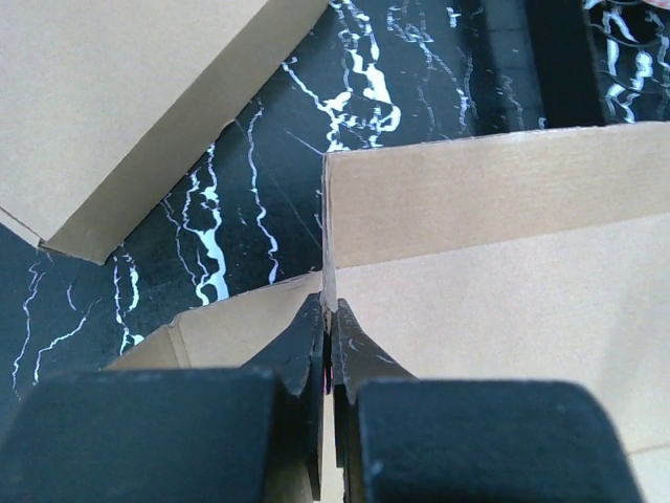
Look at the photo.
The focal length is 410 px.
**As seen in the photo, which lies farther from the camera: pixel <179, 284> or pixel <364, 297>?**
pixel <179, 284>

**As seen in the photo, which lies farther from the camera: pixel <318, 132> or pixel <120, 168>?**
pixel <318, 132>

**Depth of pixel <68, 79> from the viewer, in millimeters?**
205

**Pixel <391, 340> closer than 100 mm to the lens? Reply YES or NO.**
NO

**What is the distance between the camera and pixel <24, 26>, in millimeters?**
205

